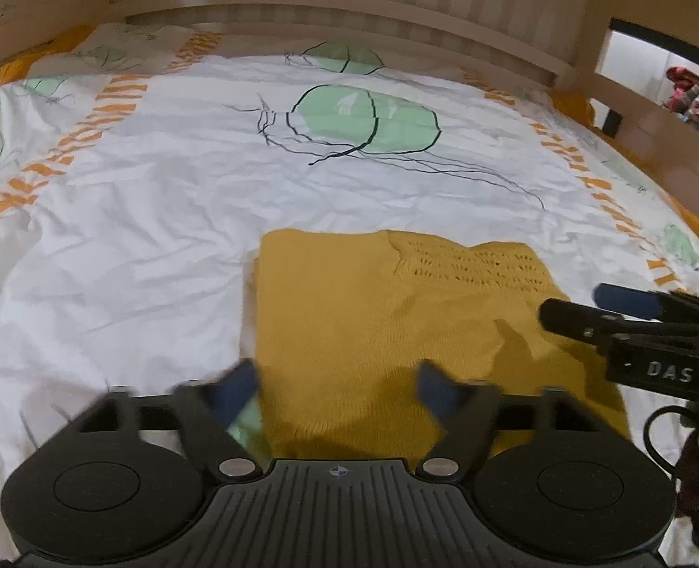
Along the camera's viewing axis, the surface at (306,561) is 1.5 inches out.
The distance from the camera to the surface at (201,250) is 9.6 inches.
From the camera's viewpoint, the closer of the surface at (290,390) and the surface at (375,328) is the surface at (290,390).
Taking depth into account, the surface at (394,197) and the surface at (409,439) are 10.3 inches apart.
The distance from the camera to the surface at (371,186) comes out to 13.8 inches.
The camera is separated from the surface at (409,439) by 5.1 inches.
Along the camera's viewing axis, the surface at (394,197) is 13.4 inches out.
